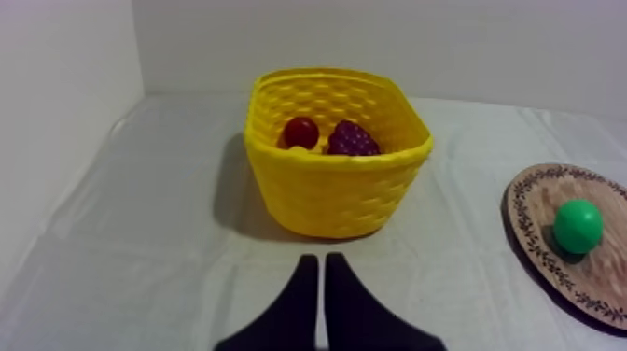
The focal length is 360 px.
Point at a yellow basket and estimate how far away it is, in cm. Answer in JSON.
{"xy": [336, 190], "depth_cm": 32.3}
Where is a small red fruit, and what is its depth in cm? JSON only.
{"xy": [301, 132], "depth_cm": 47.9}
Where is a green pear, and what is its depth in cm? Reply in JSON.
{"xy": [578, 226], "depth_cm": 32.4}
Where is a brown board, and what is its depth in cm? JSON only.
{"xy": [539, 194], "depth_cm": 42.1}
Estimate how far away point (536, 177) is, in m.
0.45
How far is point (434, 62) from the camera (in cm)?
63.8
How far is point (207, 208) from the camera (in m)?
0.42
